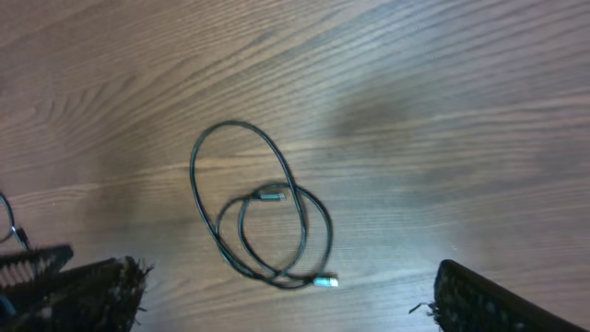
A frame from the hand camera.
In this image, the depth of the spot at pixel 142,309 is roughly 46.1 cm.
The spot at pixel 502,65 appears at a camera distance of 26.4 cm.
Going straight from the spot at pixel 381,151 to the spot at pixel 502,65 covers 13.0 cm.
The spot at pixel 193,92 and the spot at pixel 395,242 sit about 28.7 cm from each other.
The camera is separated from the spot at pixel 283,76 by 31.9 cm.
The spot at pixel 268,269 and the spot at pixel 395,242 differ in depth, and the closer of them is the spot at pixel 395,242.
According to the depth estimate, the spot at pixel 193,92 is 35.2 cm from the camera.
